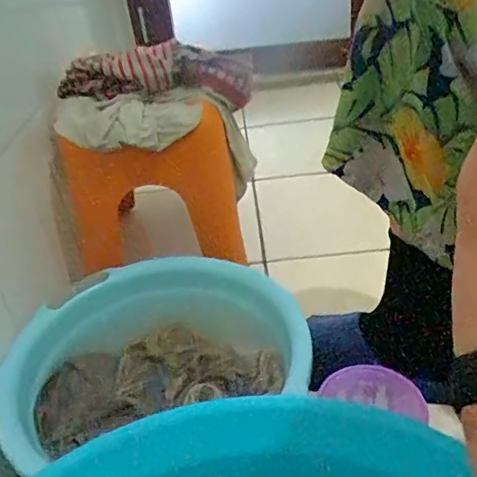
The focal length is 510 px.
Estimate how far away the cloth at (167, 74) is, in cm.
69.4
